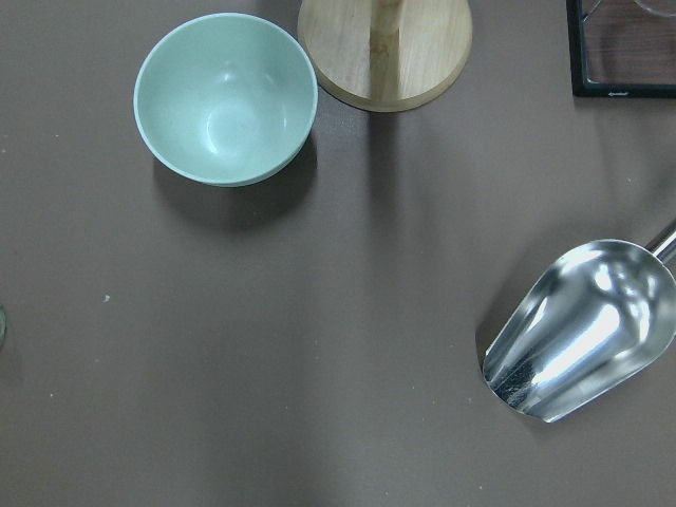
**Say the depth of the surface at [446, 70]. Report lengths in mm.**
It's 411 millimetres away.

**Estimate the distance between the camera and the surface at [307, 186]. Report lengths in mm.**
The depth is 404 millimetres.

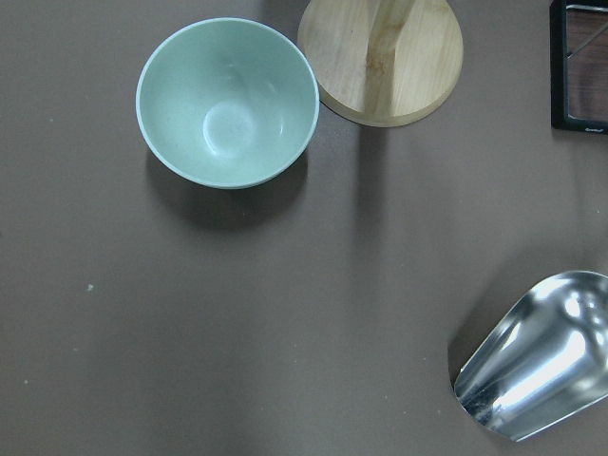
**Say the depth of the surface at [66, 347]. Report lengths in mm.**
It's 342 millimetres away.

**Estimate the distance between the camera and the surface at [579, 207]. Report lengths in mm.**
The depth is 387 millimetres.

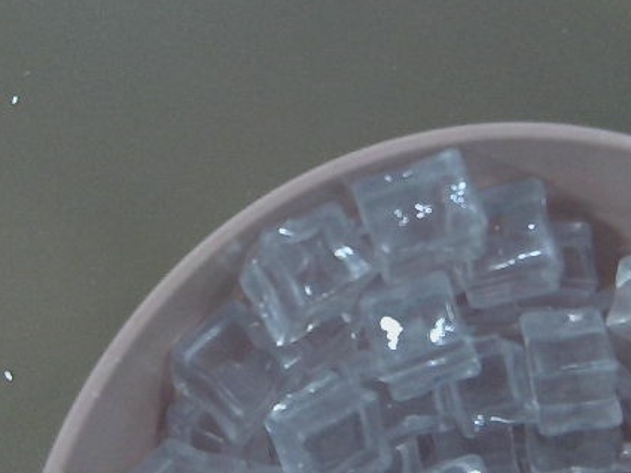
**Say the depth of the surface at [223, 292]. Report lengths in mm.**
It's 157 millimetres away.

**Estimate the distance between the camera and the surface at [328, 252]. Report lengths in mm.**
The depth is 154 millimetres.

